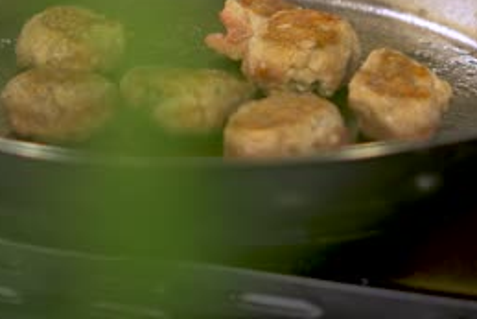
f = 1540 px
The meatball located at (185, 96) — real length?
about 0.044 meters
